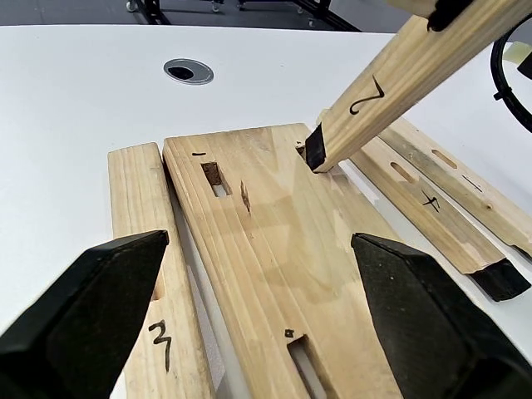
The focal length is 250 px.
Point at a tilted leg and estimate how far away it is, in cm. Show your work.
Location: (400, 74)
Edges: (388, 42), (427, 93)
Apparent size = √((427 - 388)² + (93 - 42)²) = 64 px
Physical size ≈ 4.1 cm
Depth = focal length · physical size / apparent size = 250 · 4.1 / 64 = 16.0 cm
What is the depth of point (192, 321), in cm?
12.5
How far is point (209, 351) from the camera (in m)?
0.143
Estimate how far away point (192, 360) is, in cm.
11.5
